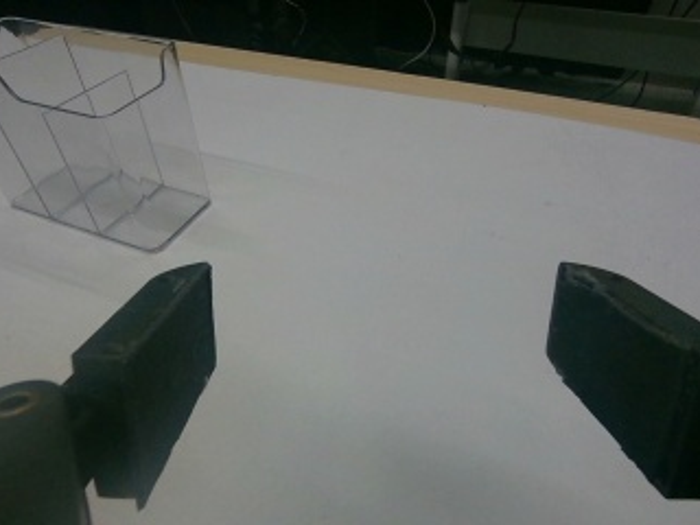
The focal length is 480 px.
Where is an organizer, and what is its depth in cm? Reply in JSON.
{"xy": [66, 132], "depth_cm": 23.2}
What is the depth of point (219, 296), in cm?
25.3
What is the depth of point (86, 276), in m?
0.264
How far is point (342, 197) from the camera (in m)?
0.314
